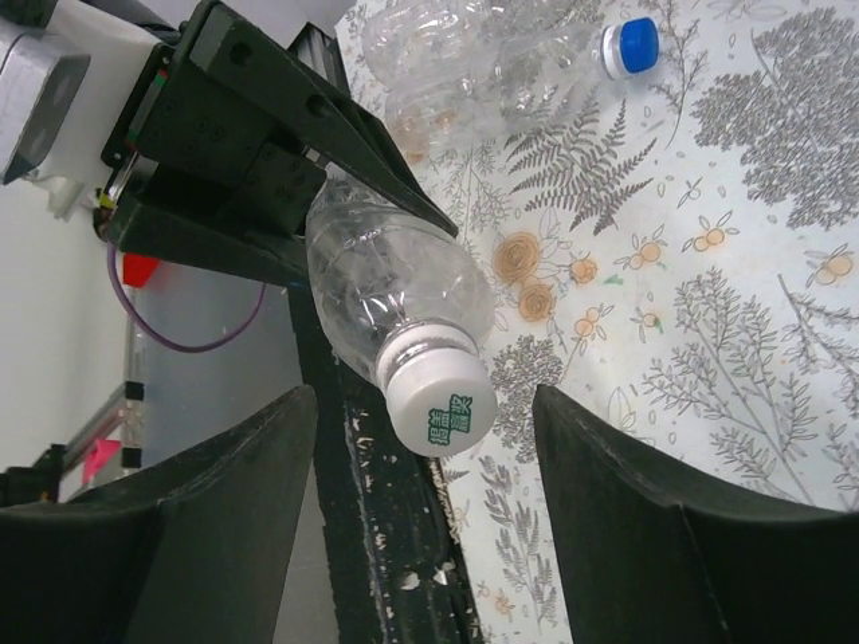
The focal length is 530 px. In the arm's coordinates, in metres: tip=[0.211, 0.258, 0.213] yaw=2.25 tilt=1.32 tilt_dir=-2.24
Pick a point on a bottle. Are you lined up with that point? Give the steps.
Bottle: at (404, 298)
Going straight down, the gripper lands at: (425, 395)
Gap right in the picture ≈ -0.008 m
Gap up in the picture ≈ 0.032 m
Picture right, in the arm's axes = (cos(yaw), sin(yaw)) = (cos(2.25), sin(2.25)) = (-0.628, 0.778)
Picture up, in the arm's axes = (-sin(yaw), cos(yaw)) = (-0.778, -0.628)
Move = gap right * picture right + gap up * picture up = -0.008 * (-0.628, 0.778) + 0.032 * (-0.778, -0.628) = (-0.020, -0.026) m
Target = tip + move = (0.211, 0.258) + (-0.020, -0.026) = (0.191, 0.232) m
Distance to move = sqrt((-0.020)^2 + (-0.026)^2) = 0.033 m
Lined up (within 0.02 m)? 0.033 >= 0.02, so no
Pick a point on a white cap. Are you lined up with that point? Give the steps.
White cap: at (439, 395)
Going straight down, the gripper lands at: (425, 395)
Gap right in the picture ≈ 0.010 m
Gap up in the picture ≈ -0.002 m
Picture right, in the arm's axes = (cos(yaw), sin(yaw)) = (cos(2.25), sin(2.25)) = (-0.628, 0.778)
Picture up, in the arm's axes = (-sin(yaw), cos(yaw)) = (-0.778, -0.628)
Move = gap right * picture right + gap up * picture up = 0.010 * (-0.628, 0.778) + (-0.002) * (-0.778, -0.628) = (-0.005, 0.009) m
Target = tip + move = (0.211, 0.258) + (-0.005, 0.009) = (0.206, 0.267) m
Distance to move = sqrt((-0.005)^2 + 0.009^2) = 0.010 m
Lined up (within 0.02 m)? 0.010 < 0.02, so yes
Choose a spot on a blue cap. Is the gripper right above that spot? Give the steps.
Blue cap: at (639, 36)
Going straight down, the gripper lands at: (425, 395)
Gap right in the picture ≈ 0.040 m
Gap up in the picture ≈ 0.242 m
Picture right, in the arm's axes = (cos(yaw), sin(yaw)) = (cos(2.25), sin(2.25)) = (-0.628, 0.778)
Picture up, in the arm's axes = (-sin(yaw), cos(yaw)) = (-0.778, -0.628)
Move = gap right * picture right + gap up * picture up = 0.040 * (-0.628, 0.778) + 0.242 * (-0.778, -0.628) = (-0.213, -0.121) m
Target = tip + move = (0.211, 0.258) + (-0.213, -0.121) = (-0.002, 0.137) m
Distance to move = sqrt((-0.213)^2 + (-0.121)^2) = 0.245 m
Lined up (within 0.02 m)? 0.245 >= 0.02, so no
